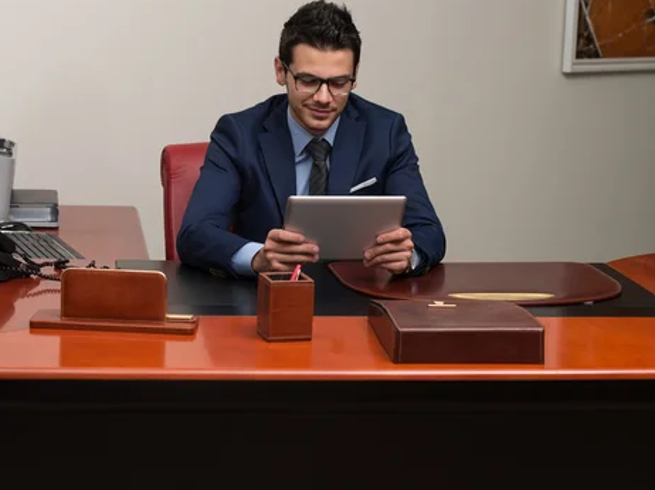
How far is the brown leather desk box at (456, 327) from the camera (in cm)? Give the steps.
Endpoints: (372, 330), (545, 332)
Actual span ≈ 28.0 cm
Span in the image = sqrt((545 - 372)^2 + (332 - 330)^2) = 173 px
Focal length ≈ 1080 px
Depth = focal length * actual span / span in the image = 1080 * 28.0 / 173 = 174.8 cm
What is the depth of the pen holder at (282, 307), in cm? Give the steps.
Endpoints: (282, 272), (282, 341)
Actual span ≈ 11.7 cm
Span in the image = 341 - 272 = 69 px
Depth = focal length * actual span / span in the image = 1080 * 11.7 / 69 = 183.1 cm
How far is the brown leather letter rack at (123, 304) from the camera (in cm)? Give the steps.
Endpoints: (33, 315), (198, 321)
Actual span ≈ 28.8 cm
Span in the image = sqrt((198 - 33)^2 + (321 - 315)^2) = 165 px
Depth = focal length * actual span / span in the image = 1080 * 28.8 / 165 = 188.5 cm
